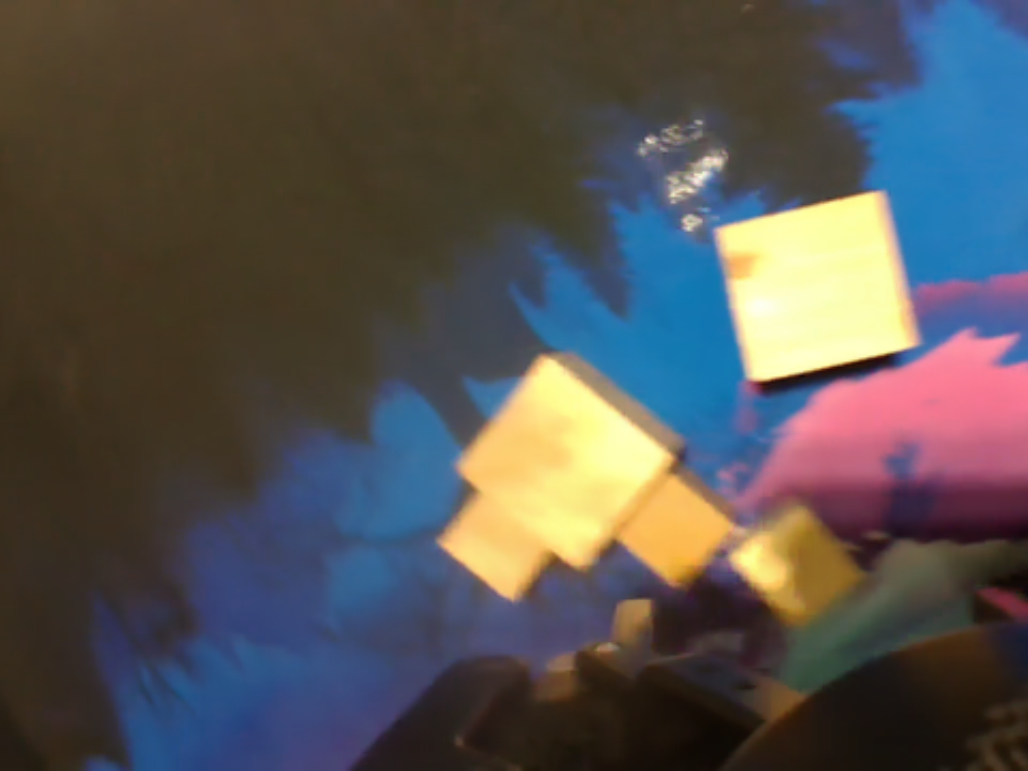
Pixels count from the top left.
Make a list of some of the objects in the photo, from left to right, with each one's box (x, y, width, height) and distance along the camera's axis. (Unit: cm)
- wooden block: [437, 495, 116, 107]; 32.5 cm
- wooden block: [458, 356, 223, 214]; 30.4 cm
- wooden block: [619, 469, 116, 118]; 32.0 cm
- crumpled clear plastic: [638, 118, 92, 118]; 34.4 cm
- wooden block: [715, 193, 204, 188]; 29.5 cm
- wooden block: [730, 505, 135, 120]; 31.8 cm

